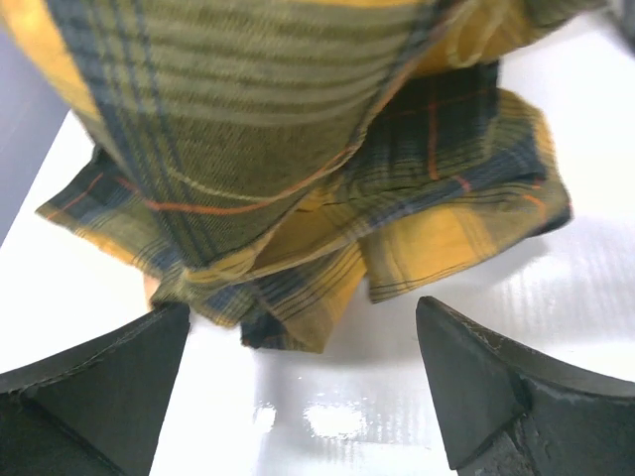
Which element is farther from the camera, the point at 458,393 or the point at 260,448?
the point at 260,448

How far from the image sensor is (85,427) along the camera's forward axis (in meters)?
0.08

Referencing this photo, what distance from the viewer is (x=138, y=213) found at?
0.23 meters

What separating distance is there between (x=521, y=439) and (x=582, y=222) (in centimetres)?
18.5

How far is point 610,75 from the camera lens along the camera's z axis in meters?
0.26

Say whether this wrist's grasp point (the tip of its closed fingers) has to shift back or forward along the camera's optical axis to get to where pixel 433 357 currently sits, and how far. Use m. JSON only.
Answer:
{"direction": "back", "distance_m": 0.020}

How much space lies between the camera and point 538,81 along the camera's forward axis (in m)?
0.27

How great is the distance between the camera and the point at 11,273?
0.905 feet

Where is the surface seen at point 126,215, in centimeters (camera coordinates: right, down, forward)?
(-12.0, -1.6, 23.4)

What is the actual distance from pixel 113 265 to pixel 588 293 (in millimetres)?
286

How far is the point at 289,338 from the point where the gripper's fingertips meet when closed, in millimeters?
62

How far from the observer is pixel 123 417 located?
0.324ft

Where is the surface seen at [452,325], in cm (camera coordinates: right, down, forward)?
(3.8, 2.4, 11.1)

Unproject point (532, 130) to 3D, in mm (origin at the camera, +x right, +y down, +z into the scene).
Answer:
(86, -45, 156)

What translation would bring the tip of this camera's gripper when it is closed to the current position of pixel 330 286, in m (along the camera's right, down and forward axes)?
(0.013, -0.002, 0.053)

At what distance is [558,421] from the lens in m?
0.06

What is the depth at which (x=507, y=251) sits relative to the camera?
8.44 inches

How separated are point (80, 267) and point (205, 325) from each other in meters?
0.11

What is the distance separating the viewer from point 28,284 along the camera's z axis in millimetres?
268

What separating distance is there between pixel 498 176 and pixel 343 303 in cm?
10.1

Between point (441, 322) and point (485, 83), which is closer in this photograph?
point (441, 322)

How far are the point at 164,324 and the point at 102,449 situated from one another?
4.2 cm

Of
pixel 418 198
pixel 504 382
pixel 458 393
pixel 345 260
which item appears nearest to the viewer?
pixel 504 382

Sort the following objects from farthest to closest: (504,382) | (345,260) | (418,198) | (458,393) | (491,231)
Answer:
(345,260) → (491,231) → (418,198) → (458,393) → (504,382)

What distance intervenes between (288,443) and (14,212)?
29.6cm

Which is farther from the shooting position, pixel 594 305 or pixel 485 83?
pixel 594 305

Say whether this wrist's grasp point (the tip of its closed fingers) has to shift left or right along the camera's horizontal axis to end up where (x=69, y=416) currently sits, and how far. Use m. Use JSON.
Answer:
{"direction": "left", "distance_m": 0.043}
